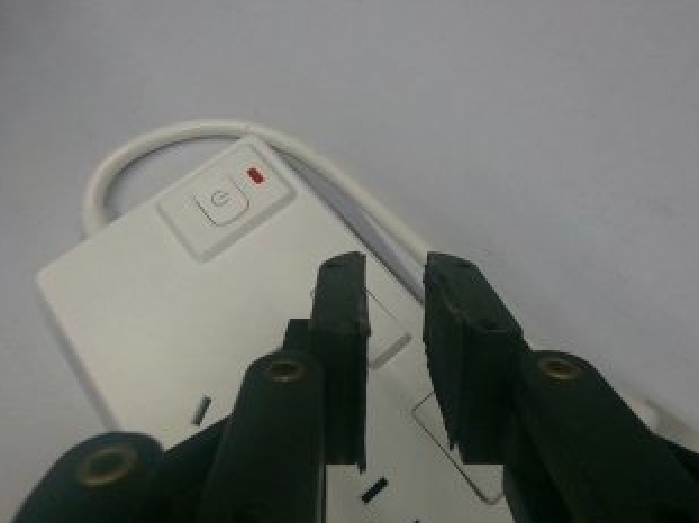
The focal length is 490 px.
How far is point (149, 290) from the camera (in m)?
0.143
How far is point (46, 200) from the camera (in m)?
0.187
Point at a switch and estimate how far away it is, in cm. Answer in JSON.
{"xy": [221, 200], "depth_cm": 15.2}
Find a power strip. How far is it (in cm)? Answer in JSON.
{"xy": [176, 292], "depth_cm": 14.3}
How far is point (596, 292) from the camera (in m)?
0.165
